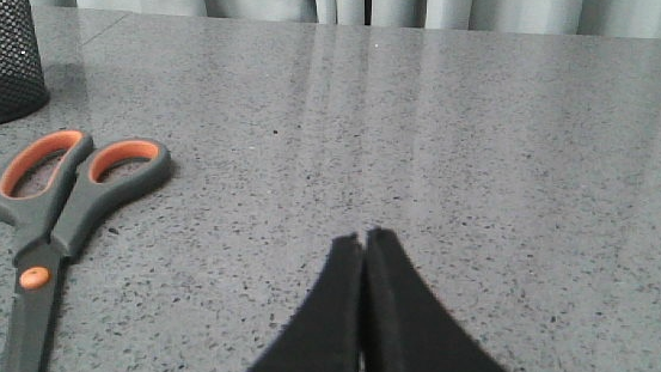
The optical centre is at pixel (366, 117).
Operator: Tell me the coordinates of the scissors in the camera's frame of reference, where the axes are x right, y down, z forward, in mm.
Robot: (-133, 46, 252)
